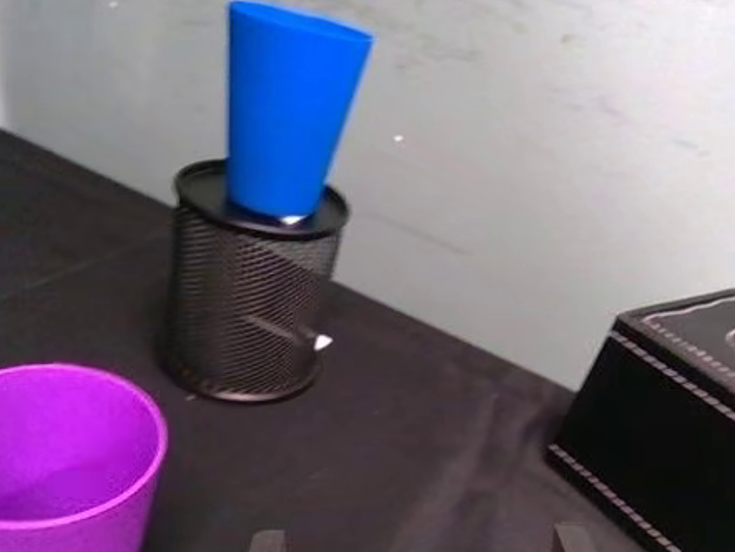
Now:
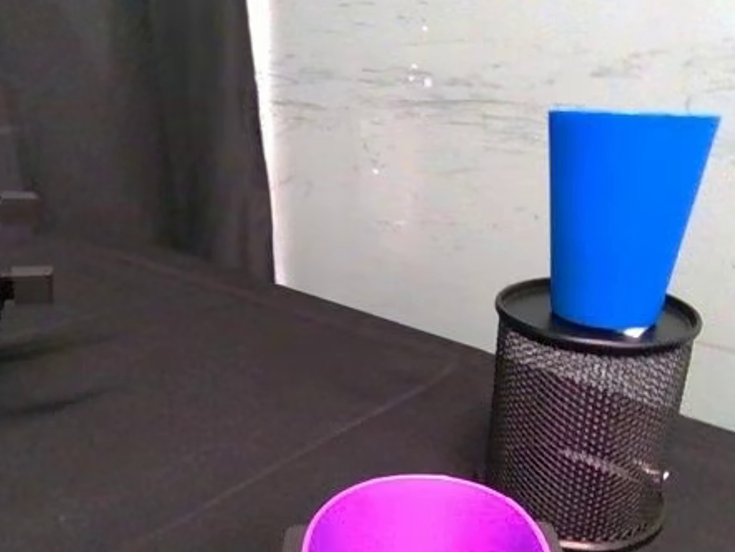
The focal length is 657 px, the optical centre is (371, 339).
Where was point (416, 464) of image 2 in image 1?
[104, 323]
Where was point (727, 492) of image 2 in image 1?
[374, 358]
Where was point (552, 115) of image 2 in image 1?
[235, 7]
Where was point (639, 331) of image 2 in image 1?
[296, 219]
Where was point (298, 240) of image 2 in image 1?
[19, 66]
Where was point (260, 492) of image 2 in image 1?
out of view
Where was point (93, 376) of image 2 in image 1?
out of view
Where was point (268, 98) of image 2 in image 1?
out of view
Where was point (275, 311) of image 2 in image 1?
out of view
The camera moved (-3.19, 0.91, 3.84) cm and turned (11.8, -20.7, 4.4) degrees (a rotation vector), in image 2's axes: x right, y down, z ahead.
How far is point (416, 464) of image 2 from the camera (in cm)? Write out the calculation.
Match in image 1: (104, 323)
Lens distortion: small
With the camera's turn undone = (104, 323) rotated by (-11.8, 20.7, -4.4) degrees = (358, 468)
Parallax in x = 358 - 416 = -58 px
Pixels from centre = 358 - 371 = -13 px
Depth = (focal length × move right - pixels from centre × move ahead) / parallax = (657 × (-3.19) - (-13) × 3.84) / (-58) = (-2095.83 - (-49.92)) / (-58) = -2045.91 / (-58) = 35.3 cm
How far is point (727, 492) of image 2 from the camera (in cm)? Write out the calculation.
Match in image 1: (374, 358)
Lens distortion: small
With the camera's turn undone = (374, 358) rotated by (-11.8, 20.7, -4.4) degrees = (634, 494)
Parallax in x = 634 - 727 = -93 px
Pixels from centre = 634 - 371 = 263 px
Depth = (focal length × move right - pixels from centre × move ahead) / parallax = (657 × (-3.19) - 263 × 3.84) / (-93) = (-2095.83 - 1009.92) / (-93) = -3105.75 / (-93) = 33.4 cm
